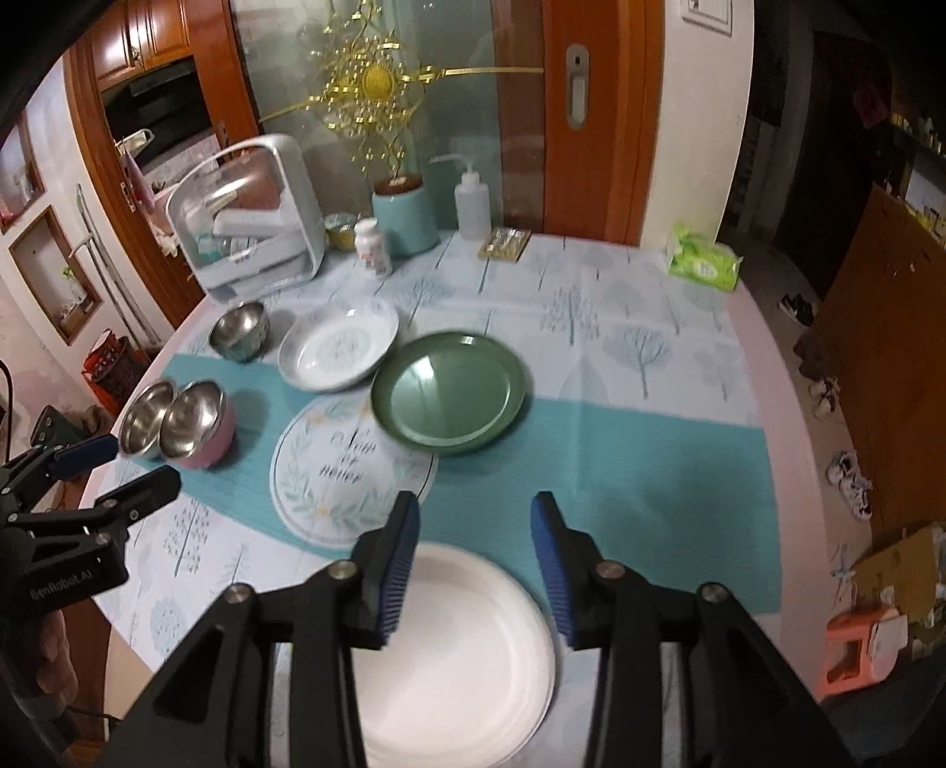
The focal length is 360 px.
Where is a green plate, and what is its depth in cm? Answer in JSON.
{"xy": [448, 393], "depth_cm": 42.0}
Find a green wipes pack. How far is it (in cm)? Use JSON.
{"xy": [697, 260], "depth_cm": 50.7}
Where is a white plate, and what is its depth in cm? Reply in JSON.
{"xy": [333, 345], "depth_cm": 48.4}
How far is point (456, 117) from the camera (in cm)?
50.8
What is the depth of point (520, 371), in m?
0.409
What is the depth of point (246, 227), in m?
0.476
